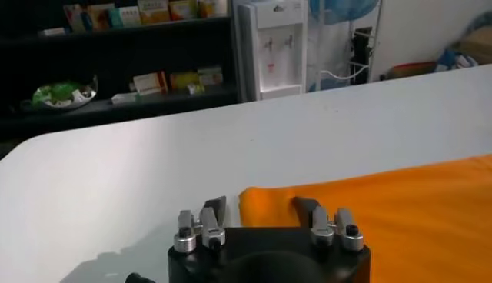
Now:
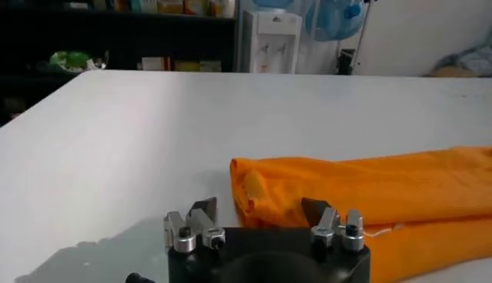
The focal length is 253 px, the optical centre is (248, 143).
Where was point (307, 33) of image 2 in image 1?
[314, 18]
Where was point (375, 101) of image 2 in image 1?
[484, 128]
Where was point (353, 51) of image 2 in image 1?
[369, 29]
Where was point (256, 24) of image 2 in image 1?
[255, 18]
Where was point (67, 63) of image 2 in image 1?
[52, 98]
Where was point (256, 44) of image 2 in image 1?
[258, 42]
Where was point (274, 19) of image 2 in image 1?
[276, 9]
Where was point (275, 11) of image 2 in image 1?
[275, 0]
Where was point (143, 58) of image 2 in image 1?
[134, 78]
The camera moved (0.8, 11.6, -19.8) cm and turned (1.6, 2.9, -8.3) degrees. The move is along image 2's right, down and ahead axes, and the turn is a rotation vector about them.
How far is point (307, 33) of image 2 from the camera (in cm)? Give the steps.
Match in image 1: (314, 18)
Lens distortion: small
Without the rotation = (314, 18) rotated by (-1.6, -2.9, 8.3) degrees = (316, 38)
Disparity in x = 316 - 307 = 9 px, too small to triangulate
Depth by eye ~ 163.0 cm
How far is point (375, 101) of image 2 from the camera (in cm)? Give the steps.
Match in image 1: (484, 128)
Lens distortion: small
Without the rotation = (484, 128) rotated by (-1.6, -2.9, 8.3) degrees = (460, 167)
Disparity in x = 460 - 375 = 85 px
Pixels from centre = 460 - 248 = 212 px
Depth = (focal length * move right - pixels from centre * move ahead) / disparity = (253 * 0.8 - 212 * (-19.8)) / 85 = (202.4 - (-4197.6)) / 85 = 4400 / 85 = 51.8 cm
